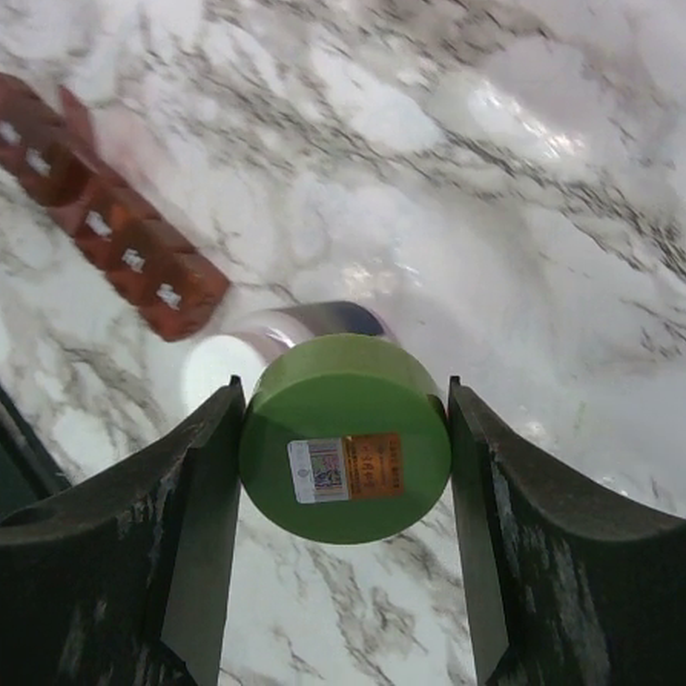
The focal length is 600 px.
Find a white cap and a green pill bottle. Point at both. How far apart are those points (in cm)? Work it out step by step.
White cap: pixel (221, 356), depth ≈ 20.0 cm
Green pill bottle: pixel (344, 439), depth ≈ 13.7 cm
Offset across the image ≈ 4.6 cm
Depth offset = 20.0 − 13.7 = 6.3 cm
Straight-line distance = √(offset across the image² + depth offset²) = √(4.6² + 6.3²) = 7.8 cm
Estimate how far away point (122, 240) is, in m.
0.30
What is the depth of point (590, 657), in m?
0.06
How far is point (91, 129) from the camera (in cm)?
33.5
